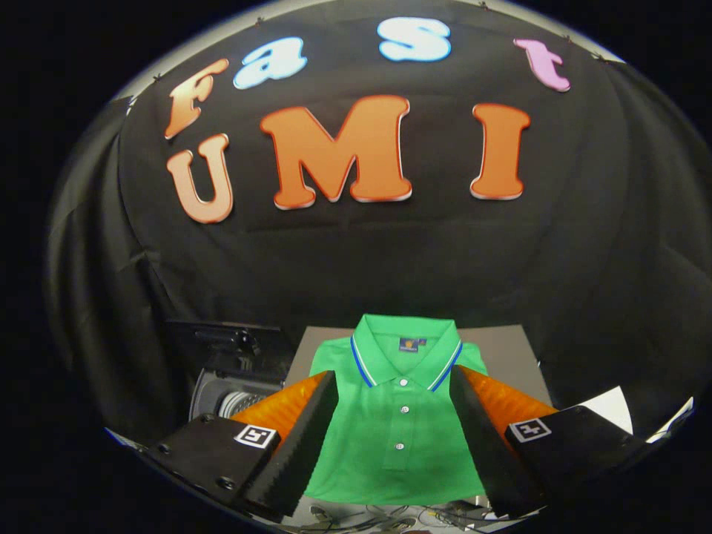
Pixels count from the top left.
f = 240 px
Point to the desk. (503, 356)
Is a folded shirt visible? yes
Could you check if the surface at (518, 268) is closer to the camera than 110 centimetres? yes
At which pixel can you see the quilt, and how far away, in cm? I can't find the quilt in this picture.
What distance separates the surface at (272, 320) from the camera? 89.7 centimetres
